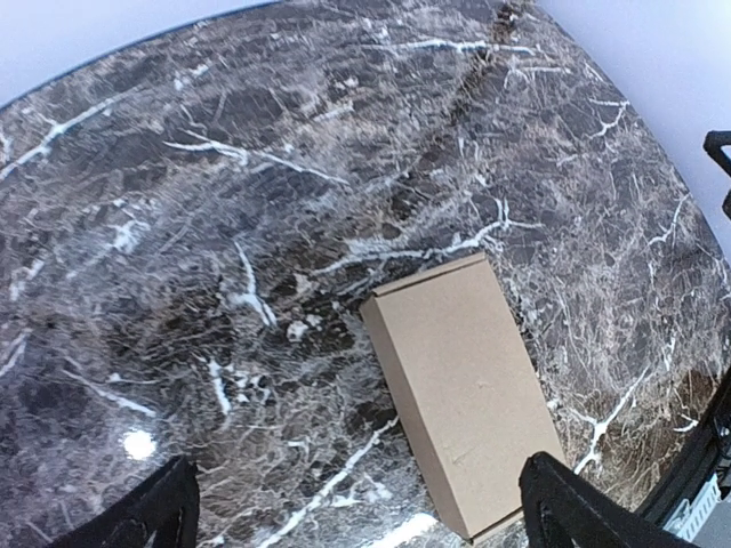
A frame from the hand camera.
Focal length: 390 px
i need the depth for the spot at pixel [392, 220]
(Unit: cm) 32.6
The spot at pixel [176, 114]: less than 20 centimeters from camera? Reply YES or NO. NO
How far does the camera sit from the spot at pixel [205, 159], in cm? 31.3
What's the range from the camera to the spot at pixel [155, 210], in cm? 29.1
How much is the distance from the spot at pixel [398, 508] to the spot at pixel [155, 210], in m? 0.300
